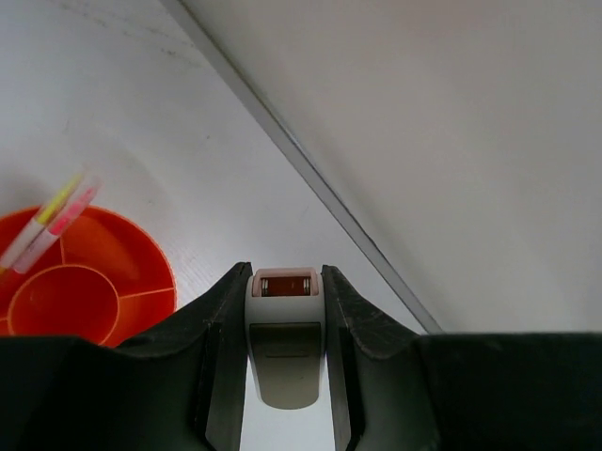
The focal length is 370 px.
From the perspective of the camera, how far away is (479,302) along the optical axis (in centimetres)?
48.0

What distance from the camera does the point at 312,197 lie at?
479 millimetres

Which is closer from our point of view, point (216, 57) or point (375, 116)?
point (375, 116)

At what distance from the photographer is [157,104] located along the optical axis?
38.3 cm

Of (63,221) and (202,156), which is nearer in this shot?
(63,221)

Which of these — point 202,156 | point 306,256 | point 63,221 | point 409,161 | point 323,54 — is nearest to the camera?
point 63,221

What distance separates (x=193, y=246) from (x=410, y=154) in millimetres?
247

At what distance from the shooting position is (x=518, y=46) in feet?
0.769

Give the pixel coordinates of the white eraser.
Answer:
(283, 357)

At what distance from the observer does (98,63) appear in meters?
0.356

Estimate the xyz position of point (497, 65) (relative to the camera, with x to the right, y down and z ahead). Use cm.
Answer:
(13.4, -11.4, 25.2)

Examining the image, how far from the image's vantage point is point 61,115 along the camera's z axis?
33.9cm

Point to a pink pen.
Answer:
(64, 222)

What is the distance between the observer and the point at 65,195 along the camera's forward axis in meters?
0.241

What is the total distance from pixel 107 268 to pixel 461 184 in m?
0.323

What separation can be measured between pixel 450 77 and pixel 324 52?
0.400 feet

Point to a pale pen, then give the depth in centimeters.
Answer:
(58, 200), 24.3 centimeters

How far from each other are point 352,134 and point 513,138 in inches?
6.58

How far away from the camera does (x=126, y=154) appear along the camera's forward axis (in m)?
0.367

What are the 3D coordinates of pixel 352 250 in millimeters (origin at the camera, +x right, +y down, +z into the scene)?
(67, 27, 509)
